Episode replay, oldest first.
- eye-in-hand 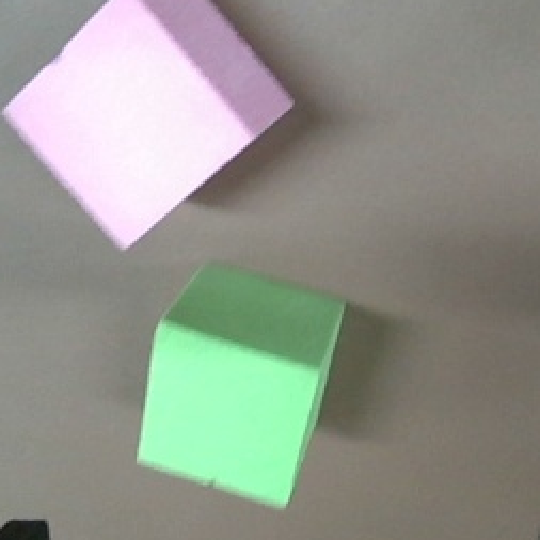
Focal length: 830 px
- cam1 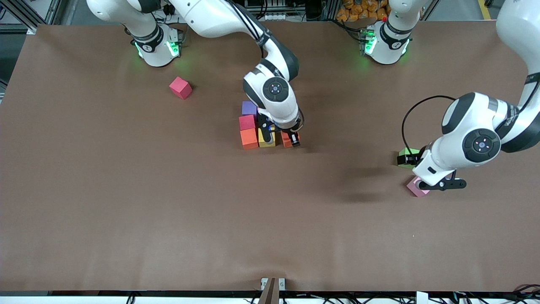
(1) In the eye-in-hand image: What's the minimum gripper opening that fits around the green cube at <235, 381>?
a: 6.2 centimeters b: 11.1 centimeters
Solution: a: 6.2 centimeters
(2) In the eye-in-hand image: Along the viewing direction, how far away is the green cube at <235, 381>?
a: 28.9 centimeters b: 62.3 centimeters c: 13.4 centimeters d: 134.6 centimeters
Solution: a: 28.9 centimeters
